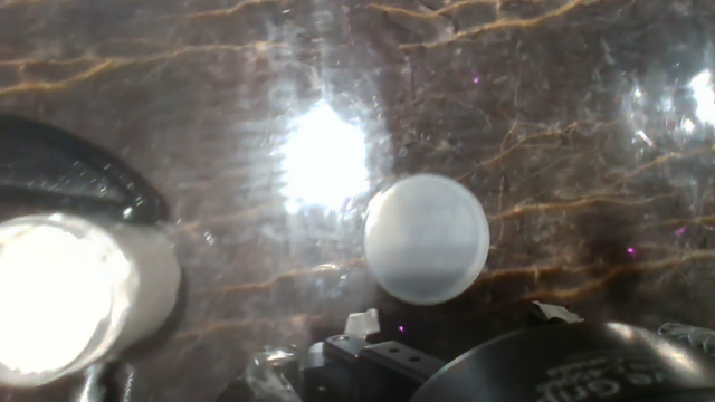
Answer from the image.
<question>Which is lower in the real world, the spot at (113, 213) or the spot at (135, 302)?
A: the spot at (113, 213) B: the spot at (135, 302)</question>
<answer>A: the spot at (113, 213)</answer>
